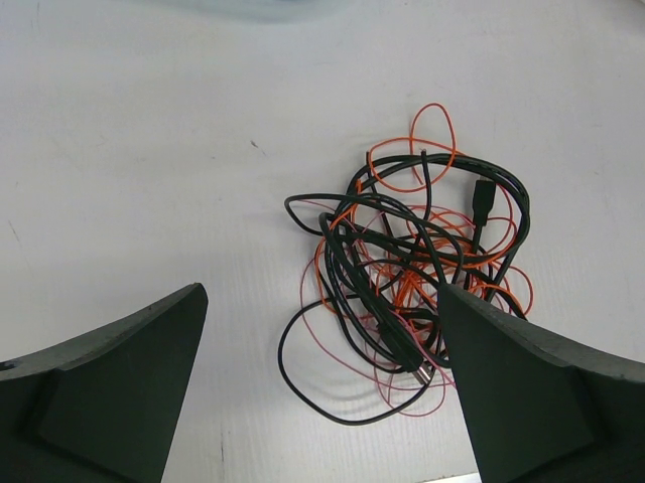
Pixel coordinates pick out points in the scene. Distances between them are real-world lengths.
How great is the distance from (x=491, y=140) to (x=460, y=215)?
0.239ft

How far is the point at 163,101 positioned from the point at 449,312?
0.903ft

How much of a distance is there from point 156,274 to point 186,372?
0.588 ft

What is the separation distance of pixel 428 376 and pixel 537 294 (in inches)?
4.82

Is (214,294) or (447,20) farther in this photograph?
(447,20)

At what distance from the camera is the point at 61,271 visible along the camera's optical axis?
28.9 centimetres

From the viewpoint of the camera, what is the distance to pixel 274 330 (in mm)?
295

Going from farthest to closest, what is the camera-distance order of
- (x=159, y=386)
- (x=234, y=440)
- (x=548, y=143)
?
(x=548, y=143) > (x=234, y=440) > (x=159, y=386)

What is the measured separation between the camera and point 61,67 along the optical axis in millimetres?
307

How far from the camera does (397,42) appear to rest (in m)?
0.328

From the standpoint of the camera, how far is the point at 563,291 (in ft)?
1.043

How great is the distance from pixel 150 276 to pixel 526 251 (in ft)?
0.978

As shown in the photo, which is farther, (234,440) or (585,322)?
(585,322)

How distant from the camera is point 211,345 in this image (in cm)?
29.1

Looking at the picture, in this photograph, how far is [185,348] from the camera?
5.15 inches

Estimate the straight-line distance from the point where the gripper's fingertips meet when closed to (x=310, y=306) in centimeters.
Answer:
15.0

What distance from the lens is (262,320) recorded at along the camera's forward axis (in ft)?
0.970

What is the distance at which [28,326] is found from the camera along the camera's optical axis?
283 mm

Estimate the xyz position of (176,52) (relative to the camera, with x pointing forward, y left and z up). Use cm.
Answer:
(31.4, 10.5, 16.0)

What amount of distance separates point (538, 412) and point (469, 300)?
0.046 meters

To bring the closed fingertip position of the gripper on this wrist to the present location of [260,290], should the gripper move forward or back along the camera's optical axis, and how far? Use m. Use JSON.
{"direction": "forward", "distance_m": 0.148}

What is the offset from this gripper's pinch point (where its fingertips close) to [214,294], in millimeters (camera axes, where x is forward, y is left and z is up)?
(145, 69, -14)

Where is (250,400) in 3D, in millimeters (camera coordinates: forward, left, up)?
(289, 43, -108)

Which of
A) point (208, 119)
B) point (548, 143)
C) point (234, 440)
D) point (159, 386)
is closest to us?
point (159, 386)

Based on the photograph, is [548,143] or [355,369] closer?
[355,369]

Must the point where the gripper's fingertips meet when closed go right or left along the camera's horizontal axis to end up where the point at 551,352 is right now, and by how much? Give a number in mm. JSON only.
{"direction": "right", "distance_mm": 52}

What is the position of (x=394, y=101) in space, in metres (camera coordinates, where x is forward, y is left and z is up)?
(0.323, -0.070, 0.126)
